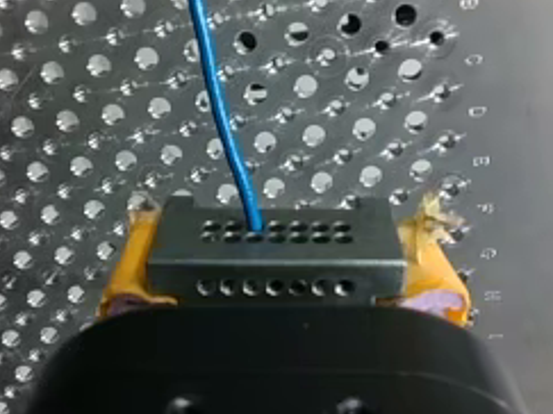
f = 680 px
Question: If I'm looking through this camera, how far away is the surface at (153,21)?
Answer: 262 mm

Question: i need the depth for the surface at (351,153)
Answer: 274 mm

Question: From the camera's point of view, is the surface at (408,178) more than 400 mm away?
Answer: no

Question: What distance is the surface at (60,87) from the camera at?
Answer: 277 mm

